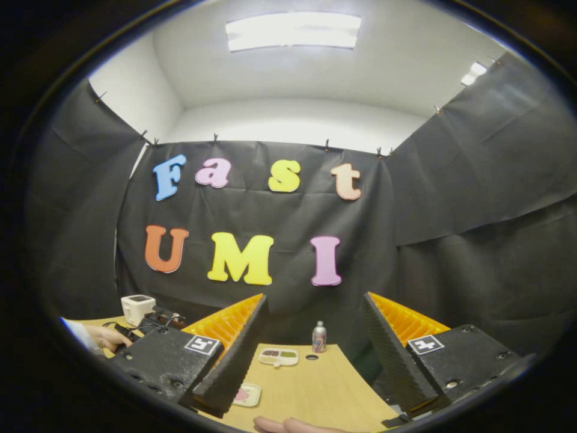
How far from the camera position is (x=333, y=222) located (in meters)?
1.044

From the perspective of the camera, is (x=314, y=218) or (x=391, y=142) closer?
(x=314, y=218)

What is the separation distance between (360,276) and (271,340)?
2.078 feet

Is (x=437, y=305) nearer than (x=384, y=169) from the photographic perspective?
Yes

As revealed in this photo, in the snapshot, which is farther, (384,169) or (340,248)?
(384,169)

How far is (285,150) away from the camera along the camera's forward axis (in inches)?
47.69

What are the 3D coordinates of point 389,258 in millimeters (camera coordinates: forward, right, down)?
(953, 560, 268)

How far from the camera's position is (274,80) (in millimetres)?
1741

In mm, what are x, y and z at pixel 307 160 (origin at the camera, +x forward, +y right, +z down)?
(1186, 114, -410)

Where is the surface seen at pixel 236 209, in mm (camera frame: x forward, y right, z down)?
(1069, -297, -45)

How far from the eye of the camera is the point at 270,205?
3.540 ft

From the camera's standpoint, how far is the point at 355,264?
0.977 metres

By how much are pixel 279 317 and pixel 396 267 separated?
2.346ft

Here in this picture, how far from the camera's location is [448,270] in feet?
1.816

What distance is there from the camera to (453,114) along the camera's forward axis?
537mm

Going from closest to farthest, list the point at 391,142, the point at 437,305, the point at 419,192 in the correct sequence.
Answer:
the point at 437,305
the point at 419,192
the point at 391,142

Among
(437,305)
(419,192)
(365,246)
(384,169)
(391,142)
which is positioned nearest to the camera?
(437,305)

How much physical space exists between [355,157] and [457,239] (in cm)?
90.0

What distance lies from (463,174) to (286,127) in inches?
65.11

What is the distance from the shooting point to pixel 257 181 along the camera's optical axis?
112.9 centimetres

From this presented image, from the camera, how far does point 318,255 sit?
38.71 inches

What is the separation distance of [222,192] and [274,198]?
32.1cm

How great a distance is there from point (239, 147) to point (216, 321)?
4.255ft
